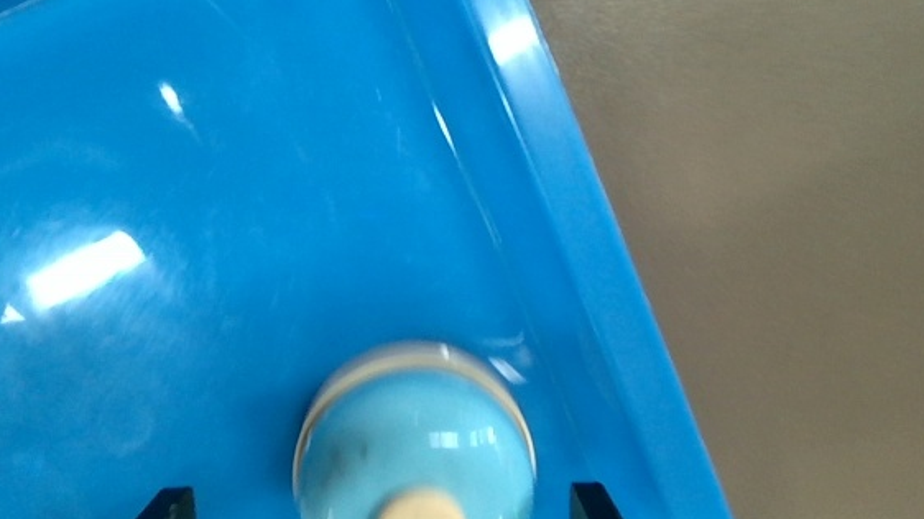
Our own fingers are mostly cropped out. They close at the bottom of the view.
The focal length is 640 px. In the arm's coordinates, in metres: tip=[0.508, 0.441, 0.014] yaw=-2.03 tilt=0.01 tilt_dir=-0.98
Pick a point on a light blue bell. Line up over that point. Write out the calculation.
Light blue bell: at (413, 501)
Where the gripper would land: (382, 496)
Offset right in the picture ≈ 0.008 m
Offset up in the picture ≈ 0.008 m
Picture right, in the arm's axes = (cos(yaw), sin(yaw)) = (cos(-2.03), sin(-2.03)) = (-0.443, -0.896)
Picture up, in the arm's axes = (-sin(yaw), cos(yaw)) = (0.896, -0.443)
Move = offset right × picture right + offset up × picture up = 0.008 × (-0.443, -0.896) + 0.008 × (0.896, -0.443) = (0.004, -0.011) m
Goal = tip + move = (0.508, 0.441) + (0.004, -0.011) = (0.512, 0.430) m
Length of the move = √(0.004² + (-0.011)²) = 0.012 m
Lined up before the move (within 0.02 m)? 0.012 < 0.02, so yes
